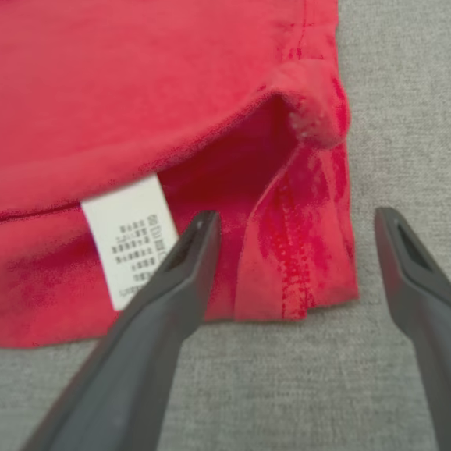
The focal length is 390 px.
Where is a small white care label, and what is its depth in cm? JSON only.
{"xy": [127, 213], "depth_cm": 10.7}
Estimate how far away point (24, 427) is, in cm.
10.3
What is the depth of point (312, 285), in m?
0.109
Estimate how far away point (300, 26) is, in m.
0.177
